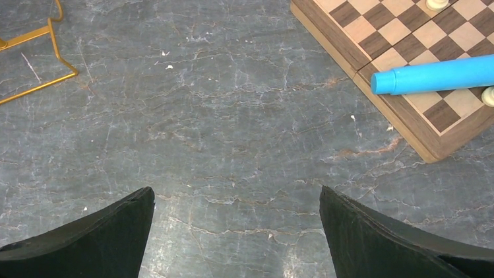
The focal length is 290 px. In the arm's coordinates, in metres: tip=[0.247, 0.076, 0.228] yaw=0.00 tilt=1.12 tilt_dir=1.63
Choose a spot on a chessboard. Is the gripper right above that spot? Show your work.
Chessboard: pixel (378, 35)
Spot straight below the gripper: (258, 212)
Offset right in the picture ≈ 0.160 m
Offset up in the picture ≈ 0.219 m
Picture right, in the arm's axes = (cos(yaw), sin(yaw)) = (cos(0.00), sin(0.00)) = (1.000, 0.000)
Picture up, in the arm's axes = (-sin(yaw), cos(yaw)) = (0.000, 1.000)
Move = offset right × picture right + offset up × picture up = 0.160 × (1.000, 0.000) + 0.219 × (0.000, 1.000) = (0.160, 0.219) m
Target = tip + move = (0.247, 0.076) + (0.160, 0.219) = (0.407, 0.295) m
Distance to move = √(0.160² + 0.219²) = 0.271 m
Lined up (within 0.02 m)? 0.271 ≥ 0.02, so no
